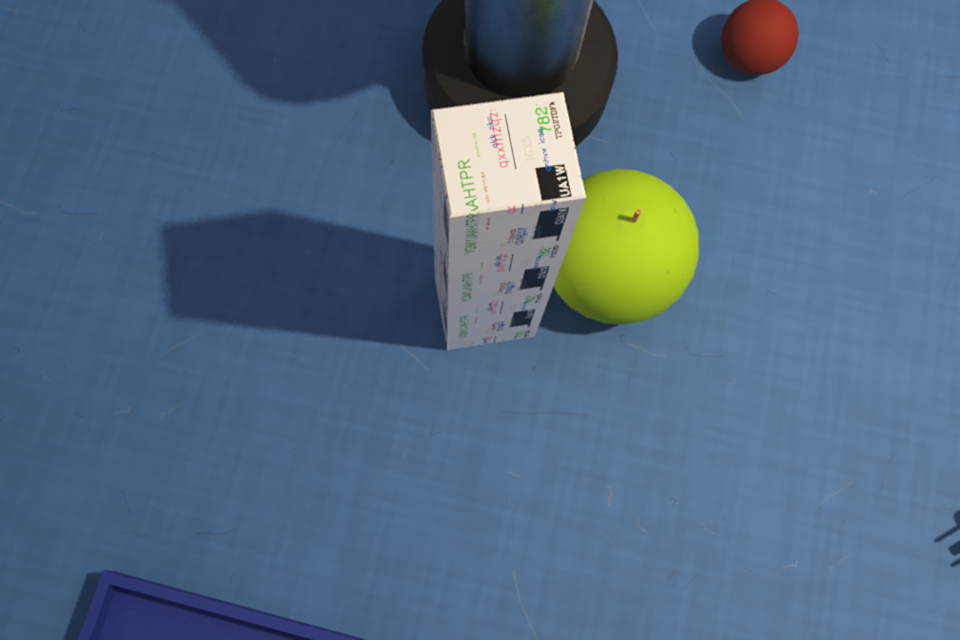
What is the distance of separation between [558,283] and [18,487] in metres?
0.27

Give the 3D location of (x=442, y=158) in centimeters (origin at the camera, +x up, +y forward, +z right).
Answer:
(5.2, 30.3, -1.2)

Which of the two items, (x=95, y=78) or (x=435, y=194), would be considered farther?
(x=95, y=78)

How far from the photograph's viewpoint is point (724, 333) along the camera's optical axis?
0.47m

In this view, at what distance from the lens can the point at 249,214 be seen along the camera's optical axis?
1.585 ft

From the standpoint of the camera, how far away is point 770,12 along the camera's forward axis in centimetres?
48.2

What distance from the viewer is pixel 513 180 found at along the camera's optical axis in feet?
0.99

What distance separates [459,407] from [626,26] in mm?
234

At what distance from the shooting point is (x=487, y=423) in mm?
458

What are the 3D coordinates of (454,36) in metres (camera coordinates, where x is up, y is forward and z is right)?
(0.144, 0.476, -0.013)

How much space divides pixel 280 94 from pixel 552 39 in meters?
0.16

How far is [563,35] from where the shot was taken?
0.42m

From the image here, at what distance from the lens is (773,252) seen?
0.49 m

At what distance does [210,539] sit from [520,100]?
258 millimetres

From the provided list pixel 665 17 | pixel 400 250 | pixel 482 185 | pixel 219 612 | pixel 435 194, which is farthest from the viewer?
pixel 665 17

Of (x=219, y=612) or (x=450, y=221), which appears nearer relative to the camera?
(x=450, y=221)

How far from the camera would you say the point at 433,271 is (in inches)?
18.84

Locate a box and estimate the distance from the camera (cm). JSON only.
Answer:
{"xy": [501, 214], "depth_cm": 30.4}
